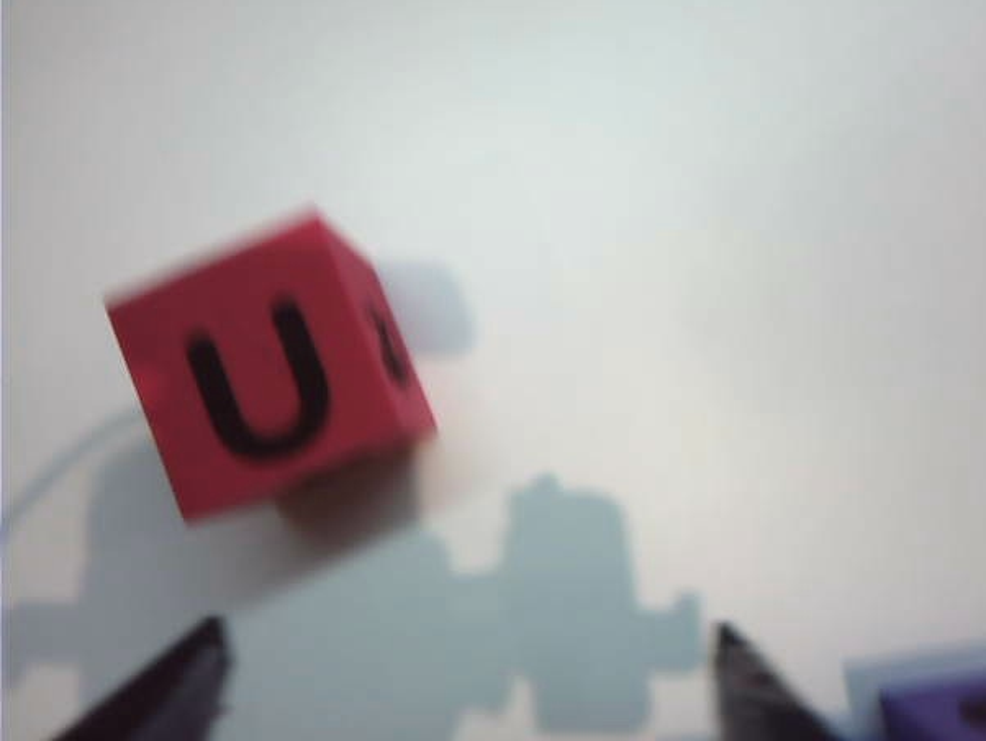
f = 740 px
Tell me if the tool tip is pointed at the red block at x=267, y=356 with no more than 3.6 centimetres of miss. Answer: Nope
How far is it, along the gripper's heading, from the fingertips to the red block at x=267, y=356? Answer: 2.8 inches
